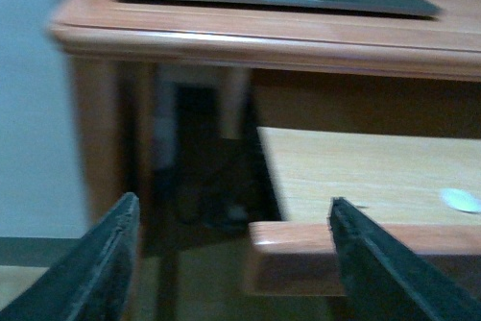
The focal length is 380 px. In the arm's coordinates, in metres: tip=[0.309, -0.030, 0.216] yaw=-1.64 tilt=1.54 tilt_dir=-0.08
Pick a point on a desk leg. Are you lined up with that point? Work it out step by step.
Desk leg: pixel (92, 77)
Spot straight below the gripper: (218, 288)
Gap right in the picture: about -0.089 m
Gap up in the picture: about 0.210 m
Picture right, in the arm's axes = (cos(yaw), sin(yaw)) = (cos(-1.64), sin(-1.64)) = (-0.069, -0.998)
Picture up, in the arm's axes = (-sin(yaw), cos(yaw)) = (0.998, -0.069)
Move = gap right * picture right + gap up * picture up = -0.089 * (-0.069, -0.998) + 0.210 * (0.998, -0.069) = (0.216, 0.074) m
Goal = tip + move = (0.309, -0.030) + (0.216, 0.074) = (0.525, 0.044) m
Distance to move = sqrt(0.216^2 + 0.074^2) = 0.228 m
Lined up (within 0.02 m)? 0.228 >= 0.02, so no
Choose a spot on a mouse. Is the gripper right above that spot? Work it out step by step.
Mouse: pixel (457, 199)
Spot straight below the gripper: (218, 288)
Gap right in the picture: about 0.186 m
Gap up in the picture: about 0.129 m
Picture right, in the arm's axes = (cos(yaw), sin(yaw)) = (cos(-1.64), sin(-1.64)) = (-0.069, -0.998)
Picture up, in the arm's axes = (-sin(yaw), cos(yaw)) = (0.998, -0.069)
Move = gap right * picture right + gap up * picture up = 0.186 * (-0.069, -0.998) + 0.129 * (0.998, -0.069) = (0.116, -0.195) m
Goal = tip + move = (0.309, -0.030) + (0.116, -0.195) = (0.425, -0.225) m
Distance to move = sqrt(0.116^2 + (-0.195)^2) = 0.227 m
Lined up (within 0.02 m)? 0.227 >= 0.02, so no
